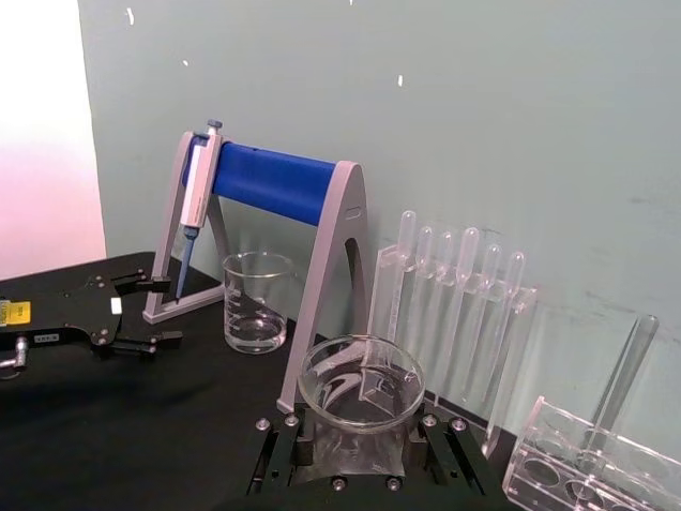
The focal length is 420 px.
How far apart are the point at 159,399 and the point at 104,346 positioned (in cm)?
12.8

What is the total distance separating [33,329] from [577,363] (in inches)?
19.57

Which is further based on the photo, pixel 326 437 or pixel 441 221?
pixel 441 221

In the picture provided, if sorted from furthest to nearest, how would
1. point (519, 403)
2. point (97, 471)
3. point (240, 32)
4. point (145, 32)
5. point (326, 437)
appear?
1. point (145, 32)
2. point (240, 32)
3. point (519, 403)
4. point (97, 471)
5. point (326, 437)

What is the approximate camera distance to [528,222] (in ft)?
1.347

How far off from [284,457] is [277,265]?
476mm

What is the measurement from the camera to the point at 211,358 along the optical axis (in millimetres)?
545

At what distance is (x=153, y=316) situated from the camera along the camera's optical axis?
2.005ft

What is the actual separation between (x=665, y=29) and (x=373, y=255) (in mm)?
343

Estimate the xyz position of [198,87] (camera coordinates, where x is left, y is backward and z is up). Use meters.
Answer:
(0.235, -0.692, 0.278)

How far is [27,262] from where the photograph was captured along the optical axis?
3.152 ft

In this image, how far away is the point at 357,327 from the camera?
55.6cm

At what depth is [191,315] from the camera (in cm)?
64.4

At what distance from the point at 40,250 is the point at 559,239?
107.3 cm

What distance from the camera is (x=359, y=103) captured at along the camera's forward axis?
1.651 ft

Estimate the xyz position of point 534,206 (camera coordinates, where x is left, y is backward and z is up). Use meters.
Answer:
(-0.186, -0.404, 0.047)

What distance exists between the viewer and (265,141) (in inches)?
24.45

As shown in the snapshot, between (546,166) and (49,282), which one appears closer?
(546,166)

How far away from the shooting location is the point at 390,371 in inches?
6.45

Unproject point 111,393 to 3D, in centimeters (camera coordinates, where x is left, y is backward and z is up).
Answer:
(25.6, -46.7, -15.5)

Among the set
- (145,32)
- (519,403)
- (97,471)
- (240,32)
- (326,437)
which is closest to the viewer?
(326,437)

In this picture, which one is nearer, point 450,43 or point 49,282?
point 450,43

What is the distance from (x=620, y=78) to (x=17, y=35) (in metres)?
1.038
